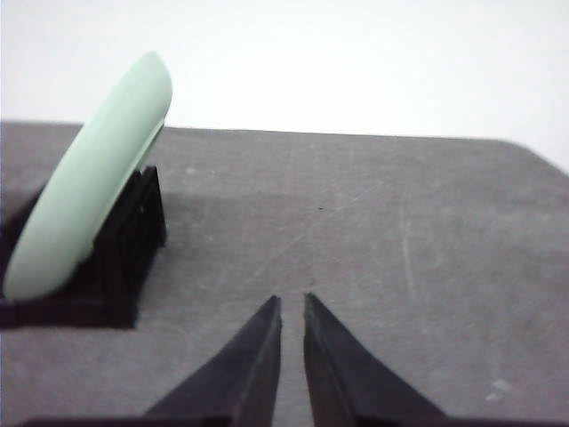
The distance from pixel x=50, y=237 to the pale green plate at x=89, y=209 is 2.4 cm.
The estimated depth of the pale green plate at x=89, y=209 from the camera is 22.6 cm.
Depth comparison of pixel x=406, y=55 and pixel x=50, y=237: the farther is pixel x=406, y=55.
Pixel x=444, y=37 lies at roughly 63.5 cm from the camera.
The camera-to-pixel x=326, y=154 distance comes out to 62.2 cm.
